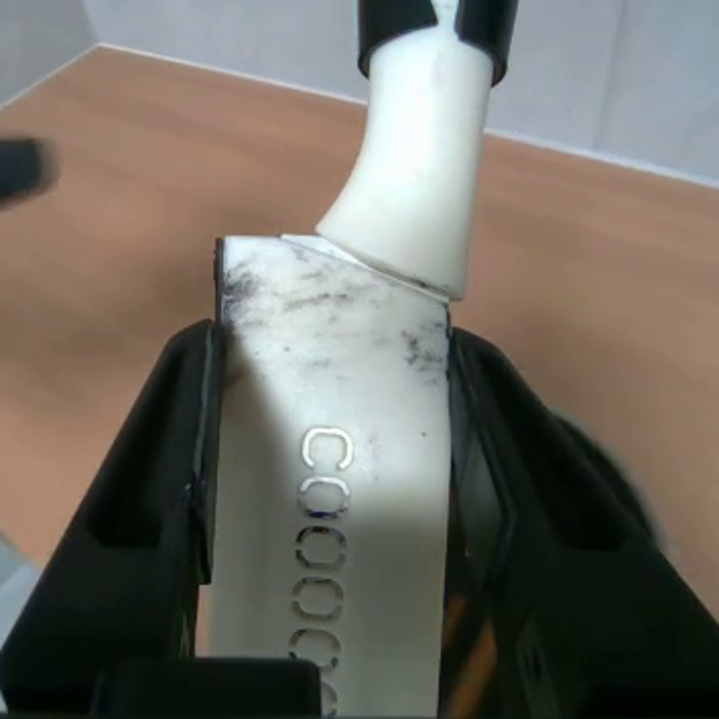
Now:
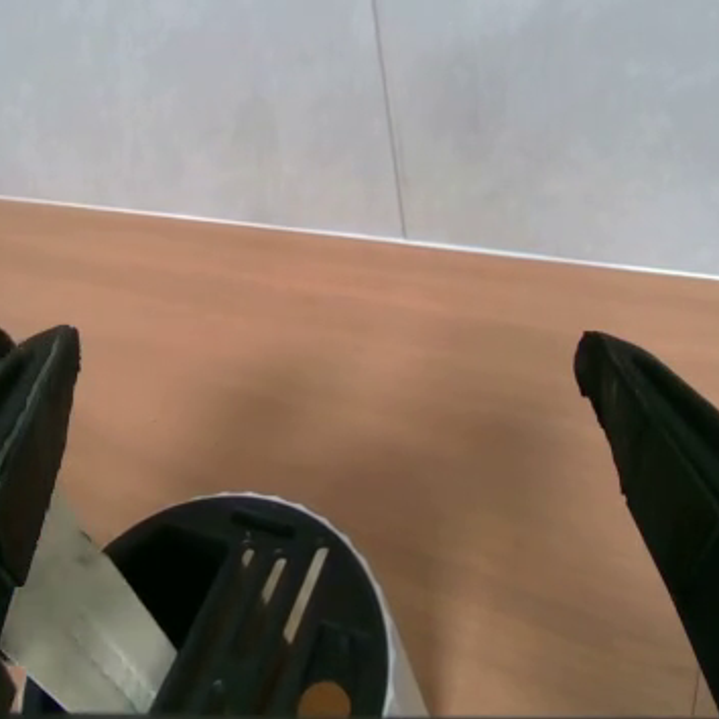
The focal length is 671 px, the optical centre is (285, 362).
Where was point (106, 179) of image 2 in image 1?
[261, 44]
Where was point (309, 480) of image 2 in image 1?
hidden
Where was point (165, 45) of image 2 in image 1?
out of view
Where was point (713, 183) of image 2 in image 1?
out of view
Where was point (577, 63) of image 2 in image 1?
out of view
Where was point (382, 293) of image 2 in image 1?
[557, 208]
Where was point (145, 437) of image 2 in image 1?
hidden
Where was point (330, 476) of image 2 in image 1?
hidden
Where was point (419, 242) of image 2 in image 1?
[608, 158]
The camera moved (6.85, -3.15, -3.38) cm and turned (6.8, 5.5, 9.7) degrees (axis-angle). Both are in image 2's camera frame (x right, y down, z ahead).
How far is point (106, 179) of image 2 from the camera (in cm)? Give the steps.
Same point in image 1: (261, 44)
Lens distortion: small
Without the rotation = (261, 44) rotated by (-6.8, -5.5, -9.7) degrees = (154, 147)
Parallax in x = 154 - 106 = 48 px
Pixels from centre = 154 - 285 = -131 px
Depth = (focal length · move right - pixels from centre · move ahead) / parallax = (671 · 6.85 - (-131) · (-3.38)) / 48 = (4596.35 - 442.78) / 48 = 4153.57 / 48 = 86.5 cm
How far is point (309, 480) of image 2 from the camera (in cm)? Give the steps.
Same point in image 1: hidden, so can't triangulate
Depth by eye ≈ 54.6 cm
